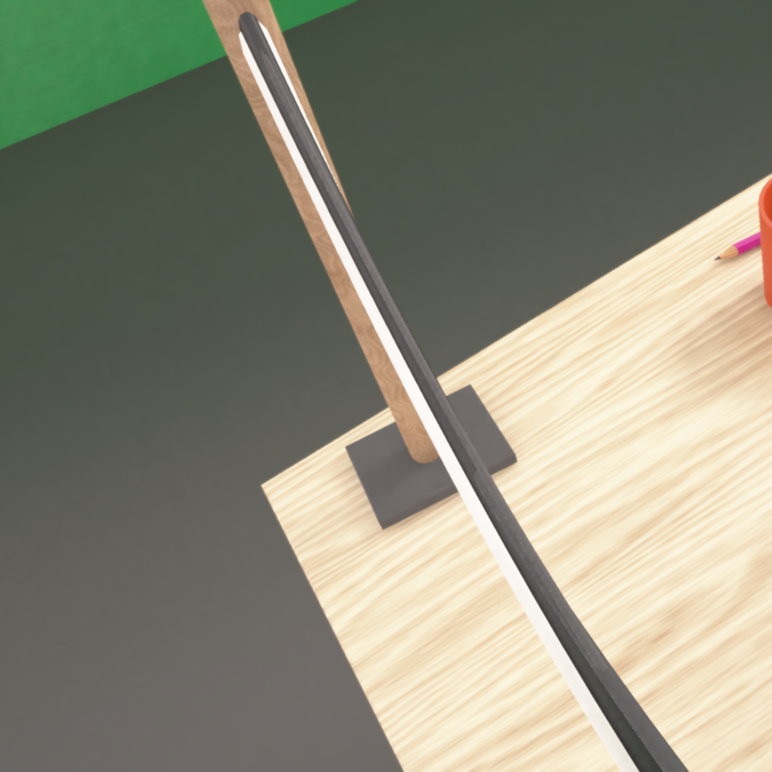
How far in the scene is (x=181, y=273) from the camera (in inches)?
82.19

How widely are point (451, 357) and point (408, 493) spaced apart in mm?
1123

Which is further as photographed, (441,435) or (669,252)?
(669,252)

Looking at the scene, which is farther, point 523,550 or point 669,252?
point 669,252

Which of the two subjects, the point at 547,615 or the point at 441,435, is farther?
the point at 441,435

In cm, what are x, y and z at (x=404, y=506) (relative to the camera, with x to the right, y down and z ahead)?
(1.4, 8.6, 54.9)

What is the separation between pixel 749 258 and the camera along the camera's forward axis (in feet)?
2.03

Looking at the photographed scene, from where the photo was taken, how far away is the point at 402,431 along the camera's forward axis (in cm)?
53.8

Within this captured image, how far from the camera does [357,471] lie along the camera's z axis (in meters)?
0.58

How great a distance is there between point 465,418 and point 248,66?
32.6 centimetres

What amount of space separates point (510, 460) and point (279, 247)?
1591mm

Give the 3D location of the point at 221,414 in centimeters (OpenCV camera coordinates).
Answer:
(-37.1, 6.6, 174.1)

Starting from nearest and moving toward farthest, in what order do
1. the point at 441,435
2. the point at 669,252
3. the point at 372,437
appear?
the point at 441,435 < the point at 372,437 < the point at 669,252

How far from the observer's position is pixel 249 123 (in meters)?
2.45

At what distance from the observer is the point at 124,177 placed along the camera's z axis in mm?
2461

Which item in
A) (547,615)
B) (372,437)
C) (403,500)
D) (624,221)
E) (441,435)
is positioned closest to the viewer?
(547,615)

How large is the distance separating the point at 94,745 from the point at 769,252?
1344 mm

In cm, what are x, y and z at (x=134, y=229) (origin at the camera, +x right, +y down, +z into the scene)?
(-74.3, -46.2, 227.3)

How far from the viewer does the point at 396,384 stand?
0.49 m

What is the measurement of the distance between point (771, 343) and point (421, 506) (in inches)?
11.18

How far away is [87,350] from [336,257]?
1.76 metres

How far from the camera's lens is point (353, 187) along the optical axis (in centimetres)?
211.1

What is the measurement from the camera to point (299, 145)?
0.31 m
